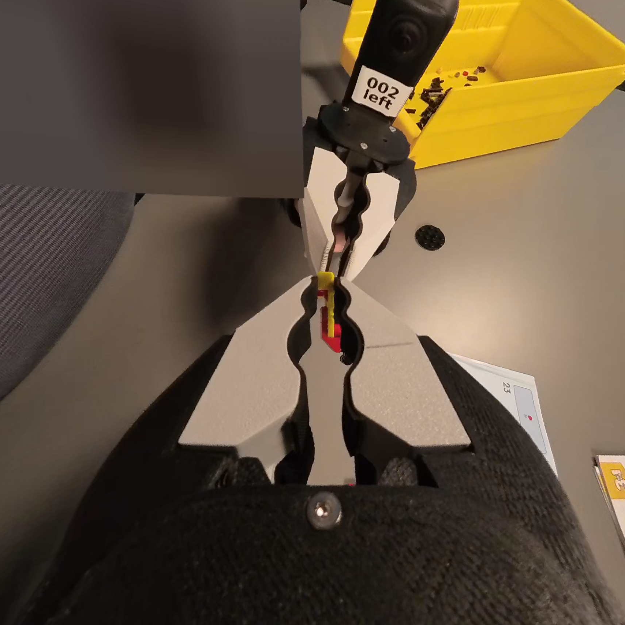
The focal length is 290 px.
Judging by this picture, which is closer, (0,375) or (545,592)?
(545,592)

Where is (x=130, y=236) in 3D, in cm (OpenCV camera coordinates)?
(-17.5, -7.4, 29.4)

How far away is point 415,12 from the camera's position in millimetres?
157

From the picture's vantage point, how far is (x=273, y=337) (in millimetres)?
96

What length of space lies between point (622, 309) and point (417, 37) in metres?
0.342

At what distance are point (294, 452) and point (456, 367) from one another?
0.179 m

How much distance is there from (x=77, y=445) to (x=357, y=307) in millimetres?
235

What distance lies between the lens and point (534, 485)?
0.056 meters

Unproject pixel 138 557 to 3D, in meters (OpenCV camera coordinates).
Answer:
(-0.026, 0.037, 0.047)

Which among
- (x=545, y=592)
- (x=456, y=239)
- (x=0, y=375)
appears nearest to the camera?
(x=545, y=592)

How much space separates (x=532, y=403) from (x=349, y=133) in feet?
0.889

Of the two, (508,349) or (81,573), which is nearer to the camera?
(81,573)

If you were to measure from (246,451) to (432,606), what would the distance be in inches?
1.61

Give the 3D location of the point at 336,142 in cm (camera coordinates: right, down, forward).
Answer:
(1.7, -12.0, 20.4)

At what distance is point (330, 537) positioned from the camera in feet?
0.157

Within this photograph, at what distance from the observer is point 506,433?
2.55 inches

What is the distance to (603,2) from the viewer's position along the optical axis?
5.493 ft

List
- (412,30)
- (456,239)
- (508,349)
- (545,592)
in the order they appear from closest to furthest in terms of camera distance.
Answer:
(545,592) → (412,30) → (508,349) → (456,239)

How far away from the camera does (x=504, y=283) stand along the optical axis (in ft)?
0.996

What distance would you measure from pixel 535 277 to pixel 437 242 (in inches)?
4.45

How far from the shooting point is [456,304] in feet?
0.949

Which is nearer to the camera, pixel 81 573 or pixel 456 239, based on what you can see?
pixel 81 573

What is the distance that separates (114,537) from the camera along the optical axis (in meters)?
0.053
